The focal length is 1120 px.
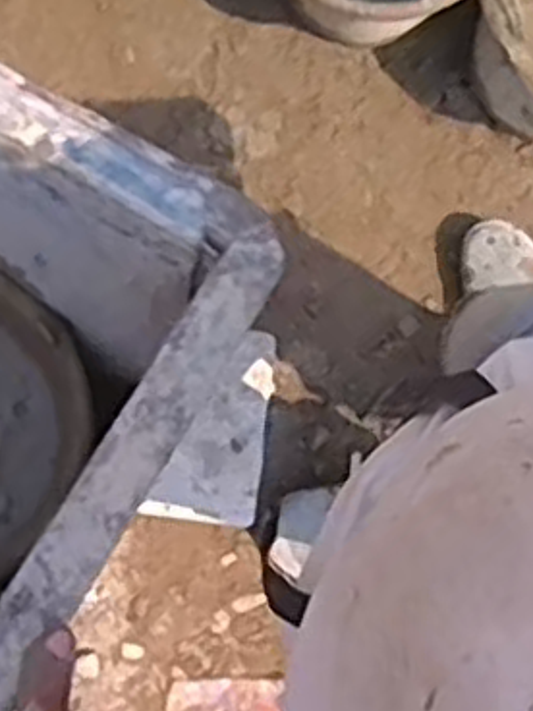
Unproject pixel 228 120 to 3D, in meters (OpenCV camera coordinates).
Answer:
(-0.045, -0.282, 1.317)

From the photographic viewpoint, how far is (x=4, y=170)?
0.697 meters

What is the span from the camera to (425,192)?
1.370m

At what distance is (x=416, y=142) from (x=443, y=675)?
1098 mm

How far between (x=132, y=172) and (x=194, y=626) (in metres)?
0.774

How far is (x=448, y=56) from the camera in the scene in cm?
134.4

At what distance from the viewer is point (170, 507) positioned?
1198 mm

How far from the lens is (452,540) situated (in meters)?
0.374

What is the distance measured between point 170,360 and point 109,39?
0.809 metres

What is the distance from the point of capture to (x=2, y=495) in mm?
968

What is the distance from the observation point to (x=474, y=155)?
1.375m

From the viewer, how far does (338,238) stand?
1.335 metres

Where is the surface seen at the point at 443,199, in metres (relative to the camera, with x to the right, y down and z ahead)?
(0.218, -0.193, 1.372)

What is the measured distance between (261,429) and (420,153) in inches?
16.32

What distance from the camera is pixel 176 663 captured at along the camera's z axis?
129.4 cm

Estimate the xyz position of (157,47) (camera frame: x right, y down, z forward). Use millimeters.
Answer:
(-131, -371, 1309)
